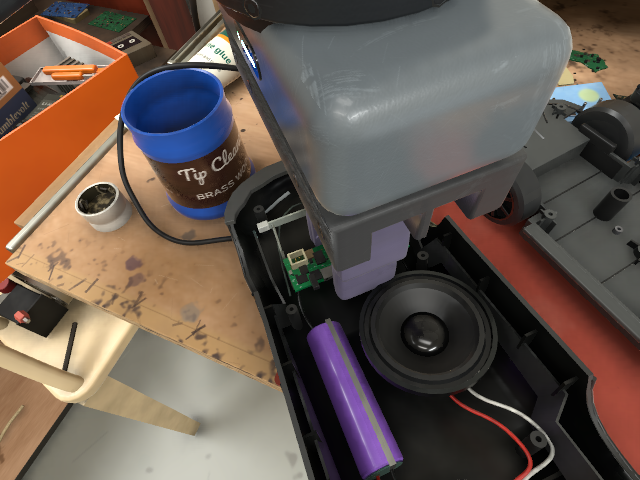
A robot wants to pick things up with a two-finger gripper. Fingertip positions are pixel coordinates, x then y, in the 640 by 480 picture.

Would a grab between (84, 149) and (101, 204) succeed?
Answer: No

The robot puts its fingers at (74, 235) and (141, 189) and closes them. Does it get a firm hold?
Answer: No

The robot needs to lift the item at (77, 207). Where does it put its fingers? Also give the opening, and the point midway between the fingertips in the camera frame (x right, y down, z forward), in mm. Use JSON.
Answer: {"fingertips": [[91, 254], [113, 175]], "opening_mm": 65, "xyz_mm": [-144, -18, 257]}

